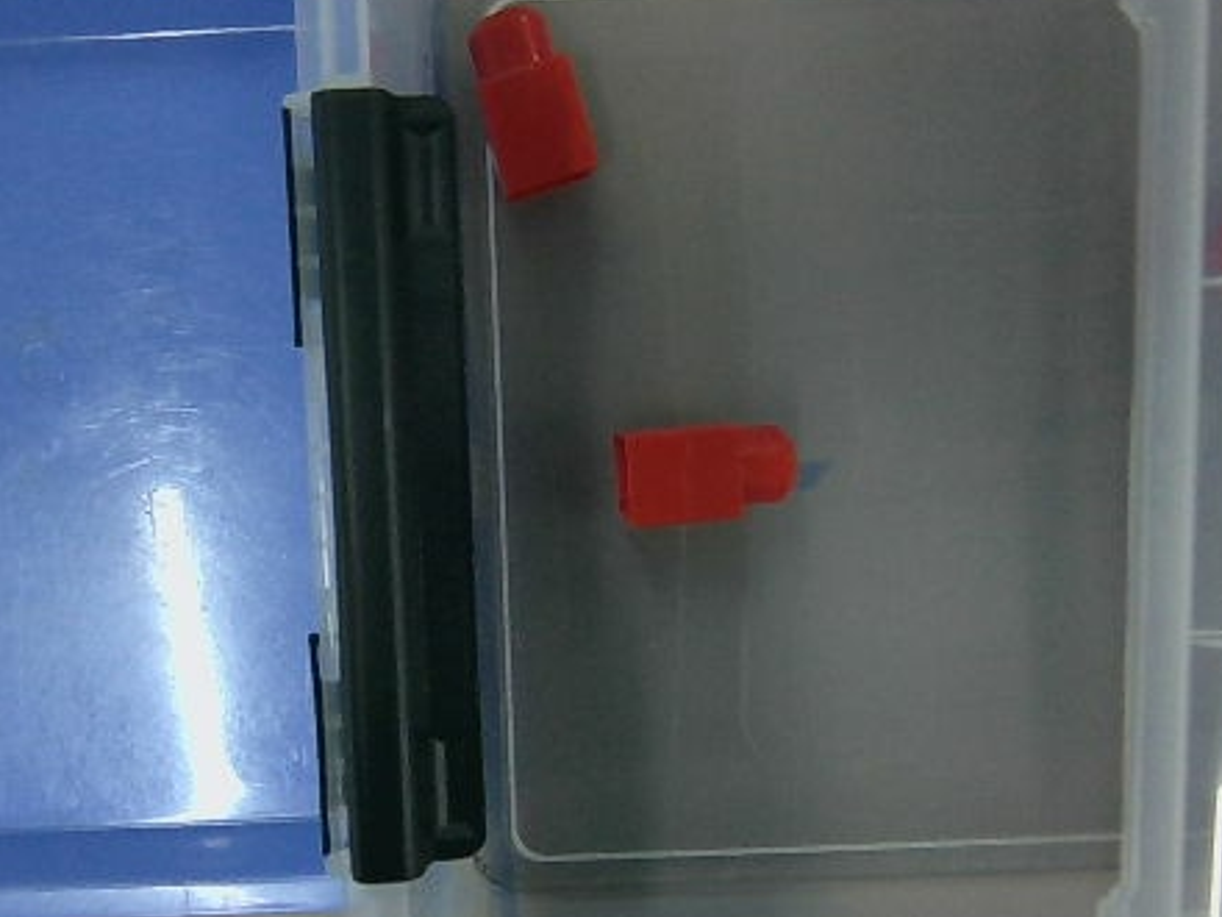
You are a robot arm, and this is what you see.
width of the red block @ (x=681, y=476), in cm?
3.2
